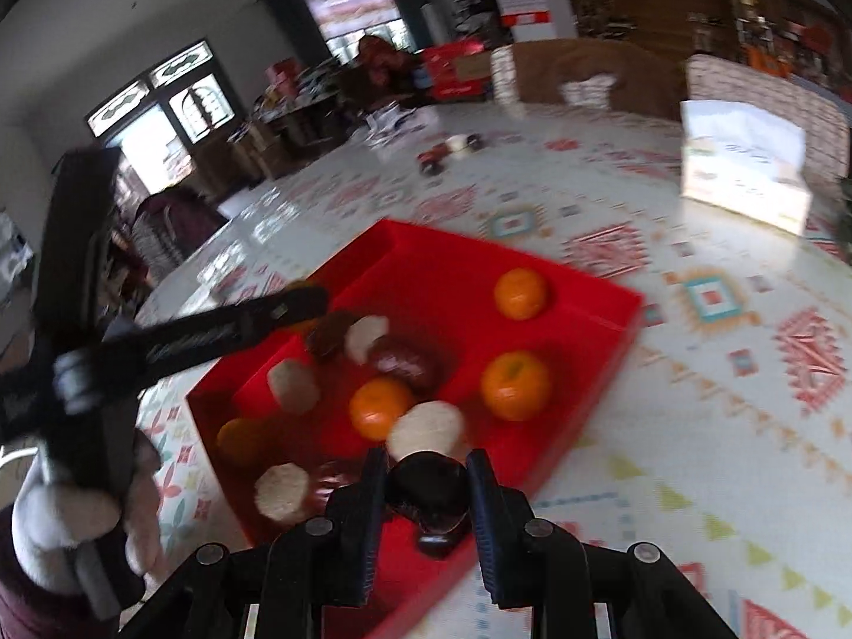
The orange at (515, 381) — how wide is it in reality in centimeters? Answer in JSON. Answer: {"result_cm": 3.4}
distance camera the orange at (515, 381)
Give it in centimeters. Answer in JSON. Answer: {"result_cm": 16.6}
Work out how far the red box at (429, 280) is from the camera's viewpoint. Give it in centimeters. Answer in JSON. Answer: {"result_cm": 27.9}
